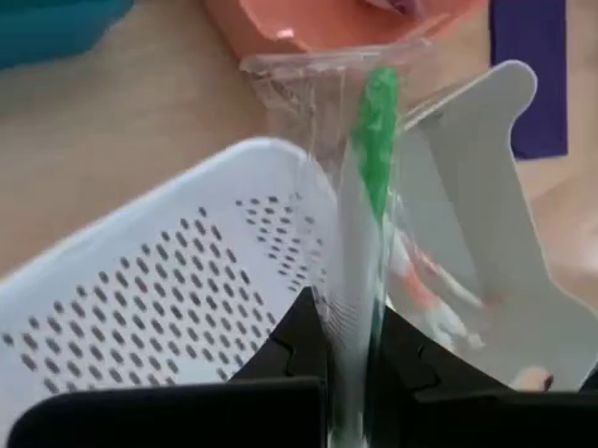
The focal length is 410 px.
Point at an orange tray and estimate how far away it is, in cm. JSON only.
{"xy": [331, 18], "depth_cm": 22.9}
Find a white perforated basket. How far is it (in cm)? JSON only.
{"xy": [146, 307], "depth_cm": 18.9}
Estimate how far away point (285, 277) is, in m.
0.213
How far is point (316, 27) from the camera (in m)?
0.226
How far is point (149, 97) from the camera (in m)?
0.192
